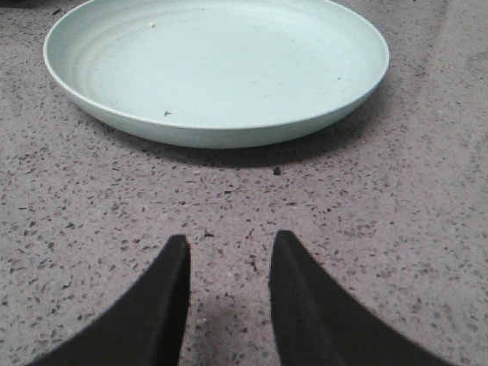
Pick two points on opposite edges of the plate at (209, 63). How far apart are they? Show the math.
Real size ≈ 18.2 cm
Edges: (46, 64), (387, 64)
Apparent size = 387 - 46 = 341 px
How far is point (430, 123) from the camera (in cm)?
24.0
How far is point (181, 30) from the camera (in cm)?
31.7
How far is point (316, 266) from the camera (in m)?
0.093
